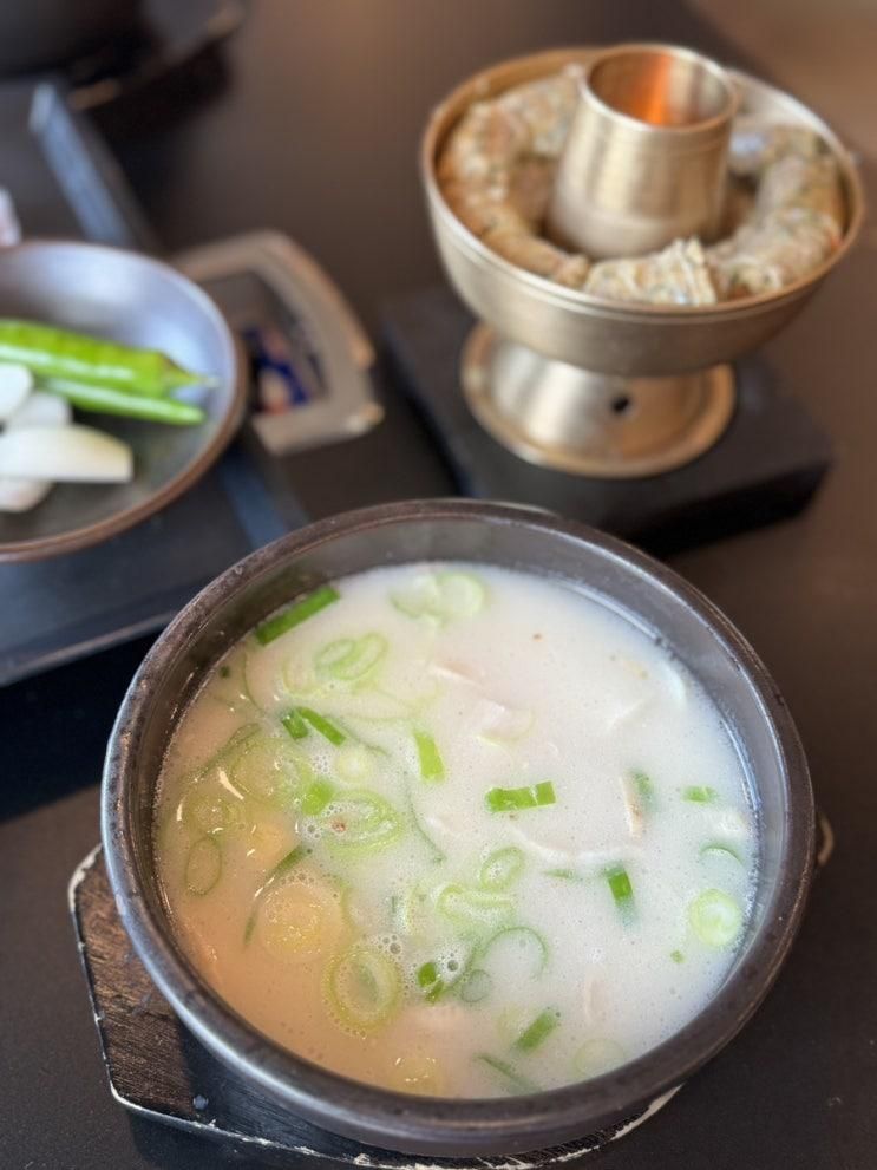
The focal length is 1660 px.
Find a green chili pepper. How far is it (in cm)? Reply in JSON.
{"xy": [125, 403], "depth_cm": 55.0}
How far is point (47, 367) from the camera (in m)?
0.55
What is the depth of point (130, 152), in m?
0.68
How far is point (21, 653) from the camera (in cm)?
49.2
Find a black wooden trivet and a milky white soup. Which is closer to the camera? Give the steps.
Black wooden trivet: at (624, 509), depth: about 53.8 cm
Milky white soup: at (458, 834), depth: about 42.2 cm
Comparison: 42.2 < 53.8
Answer: milky white soup
